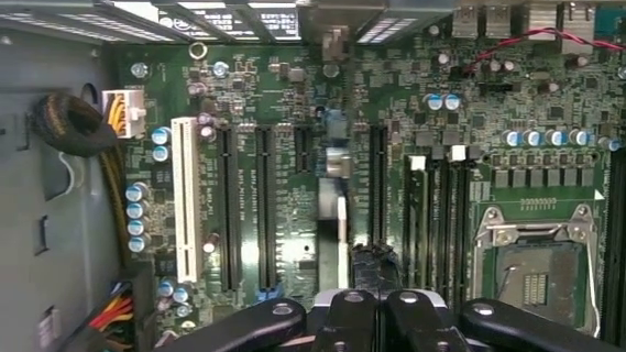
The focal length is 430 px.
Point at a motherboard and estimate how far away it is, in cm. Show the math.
Pixel: (451, 165)
Opposite edges: (127, 177), (609, 178)
Apparent span = sqrt((609 - 127)^2 + (178 - 177)^2) = 482 px
Real span: about 27.3 cm
Distance = focal length * real span / apparent span = 430 * 27.3 / 482 = 24.4 cm
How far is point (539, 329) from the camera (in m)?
0.092
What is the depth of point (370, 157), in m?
0.238
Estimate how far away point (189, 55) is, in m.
0.227
